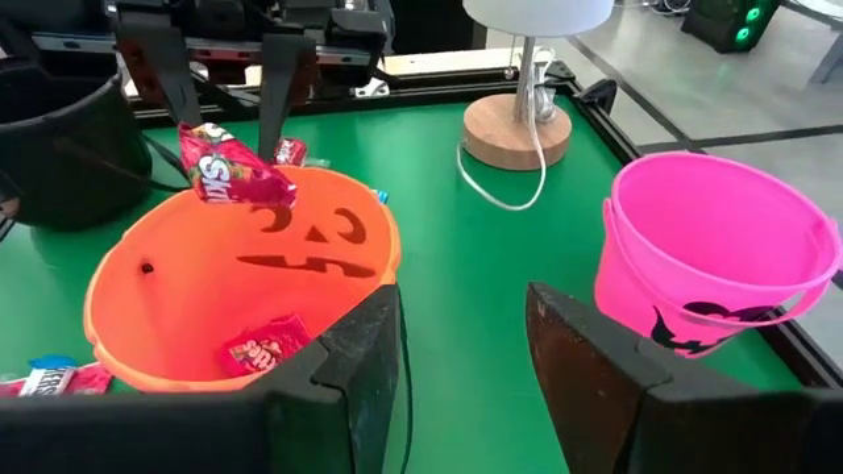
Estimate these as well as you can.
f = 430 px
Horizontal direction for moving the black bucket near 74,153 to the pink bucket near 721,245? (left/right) Right
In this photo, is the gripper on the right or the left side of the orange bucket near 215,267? Right
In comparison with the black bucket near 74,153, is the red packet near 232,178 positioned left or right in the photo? Right
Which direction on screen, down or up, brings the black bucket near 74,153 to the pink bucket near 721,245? Down
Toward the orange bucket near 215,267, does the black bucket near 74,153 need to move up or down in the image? Down
